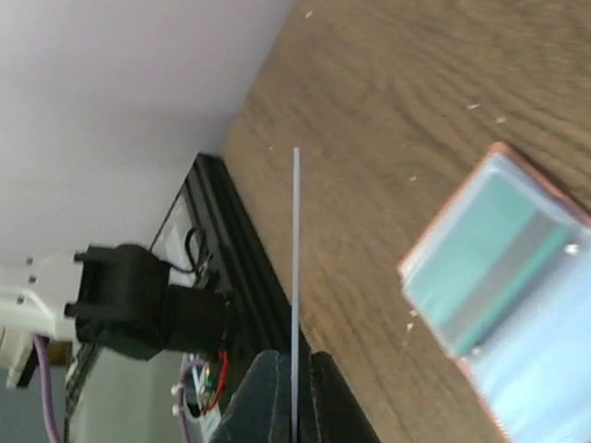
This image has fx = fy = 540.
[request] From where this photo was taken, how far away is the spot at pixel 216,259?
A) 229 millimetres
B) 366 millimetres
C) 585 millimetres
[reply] C)
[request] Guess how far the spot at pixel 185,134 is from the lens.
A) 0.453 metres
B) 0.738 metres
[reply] B)
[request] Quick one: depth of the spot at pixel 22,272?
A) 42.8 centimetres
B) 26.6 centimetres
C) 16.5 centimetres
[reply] A)
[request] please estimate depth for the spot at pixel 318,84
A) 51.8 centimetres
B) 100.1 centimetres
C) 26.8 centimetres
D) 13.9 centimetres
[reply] A)
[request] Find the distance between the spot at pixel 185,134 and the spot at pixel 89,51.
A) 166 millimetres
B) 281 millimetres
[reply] A)
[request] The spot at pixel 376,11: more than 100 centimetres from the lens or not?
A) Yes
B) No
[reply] B)
